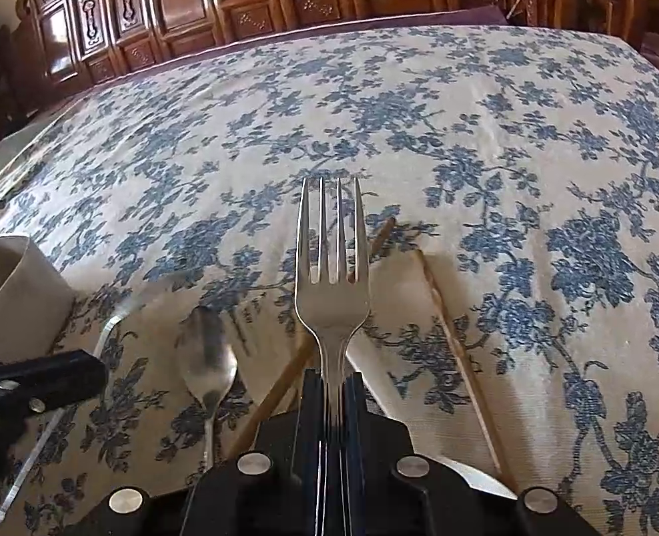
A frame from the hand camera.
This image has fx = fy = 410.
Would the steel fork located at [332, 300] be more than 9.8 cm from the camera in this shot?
yep
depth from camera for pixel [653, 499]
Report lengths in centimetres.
approximately 9.7 cm
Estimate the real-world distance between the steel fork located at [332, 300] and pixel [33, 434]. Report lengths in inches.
approximately 7.4 in
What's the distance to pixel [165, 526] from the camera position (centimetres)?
approximately 6.5 cm
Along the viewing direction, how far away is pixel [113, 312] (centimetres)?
approximately 22.6 cm
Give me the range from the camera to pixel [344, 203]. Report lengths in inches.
approximately 6.8 in
